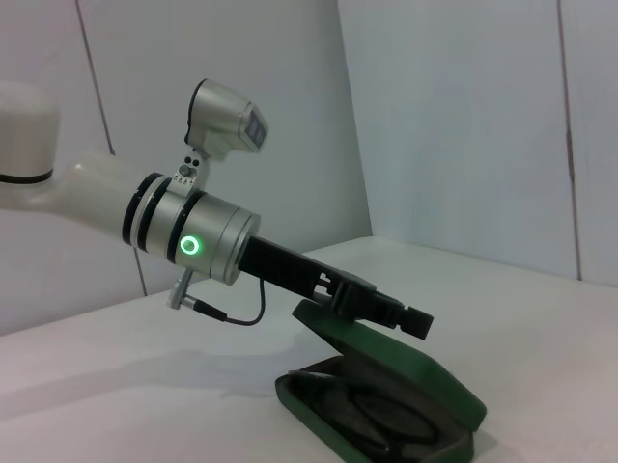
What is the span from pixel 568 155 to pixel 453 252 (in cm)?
23.9

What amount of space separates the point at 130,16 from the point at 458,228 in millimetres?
508

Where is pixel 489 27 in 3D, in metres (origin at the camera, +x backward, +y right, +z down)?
(-0.643, 0.189, -0.224)

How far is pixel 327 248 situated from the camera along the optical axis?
0.933 metres

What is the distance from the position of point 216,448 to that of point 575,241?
16.68 inches

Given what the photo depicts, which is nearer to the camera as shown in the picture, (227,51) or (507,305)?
(507,305)

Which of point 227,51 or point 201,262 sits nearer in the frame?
point 201,262

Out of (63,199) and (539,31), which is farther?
(539,31)

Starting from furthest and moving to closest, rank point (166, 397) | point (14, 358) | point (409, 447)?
1. point (14, 358)
2. point (166, 397)
3. point (409, 447)

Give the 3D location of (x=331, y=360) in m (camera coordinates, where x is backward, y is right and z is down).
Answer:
(-0.519, 0.014, 0.113)

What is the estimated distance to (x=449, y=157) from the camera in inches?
29.68

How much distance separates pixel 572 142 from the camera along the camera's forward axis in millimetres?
589

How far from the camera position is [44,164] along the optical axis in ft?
1.363

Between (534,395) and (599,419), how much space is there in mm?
48

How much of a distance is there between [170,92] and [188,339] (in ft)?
1.159

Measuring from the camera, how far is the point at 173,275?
2.761 ft

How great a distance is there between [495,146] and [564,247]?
13.8cm

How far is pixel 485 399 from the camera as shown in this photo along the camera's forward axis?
43.5cm

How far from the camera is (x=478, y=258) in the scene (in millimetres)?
763

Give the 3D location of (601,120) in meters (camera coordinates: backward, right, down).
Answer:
(-0.557, 0.269, -0.107)

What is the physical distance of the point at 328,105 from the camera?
92.1 centimetres

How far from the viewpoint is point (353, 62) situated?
883 millimetres

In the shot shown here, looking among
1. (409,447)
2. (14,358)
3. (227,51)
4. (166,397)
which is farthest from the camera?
(227,51)
